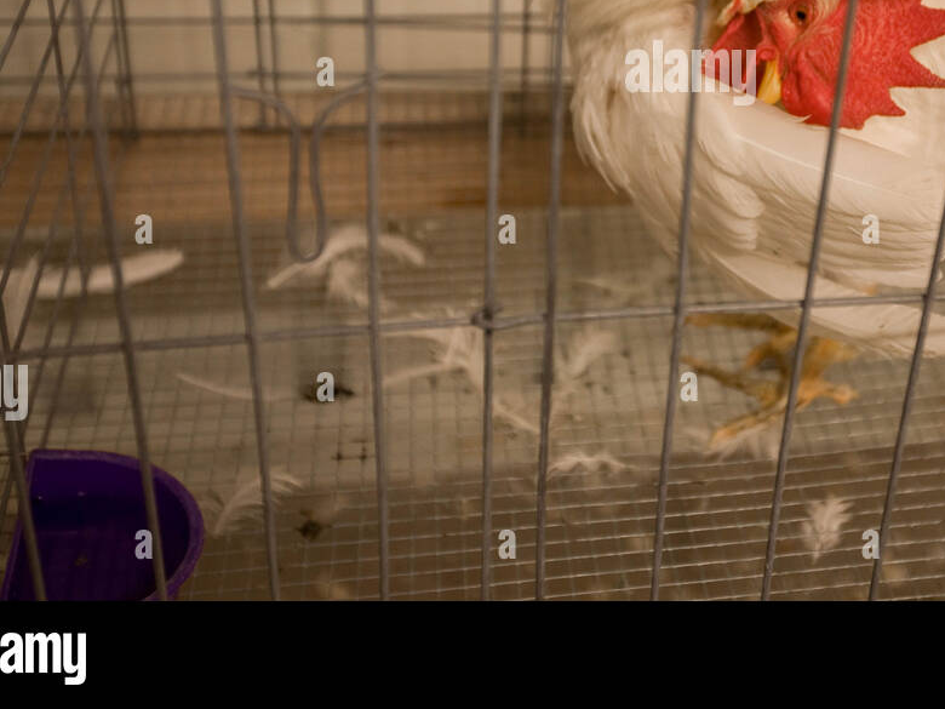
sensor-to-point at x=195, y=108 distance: 85.2 cm.
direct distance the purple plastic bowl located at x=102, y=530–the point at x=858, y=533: 27.1 cm.
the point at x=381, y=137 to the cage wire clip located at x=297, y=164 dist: 34.0 cm.
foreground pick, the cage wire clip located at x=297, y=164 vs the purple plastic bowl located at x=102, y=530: The cage wire clip.
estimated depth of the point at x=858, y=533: 65.6 cm.
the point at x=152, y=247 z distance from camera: 75.6 cm.
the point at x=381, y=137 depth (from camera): 85.8 cm.
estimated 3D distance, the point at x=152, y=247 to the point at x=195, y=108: 11.4 cm.
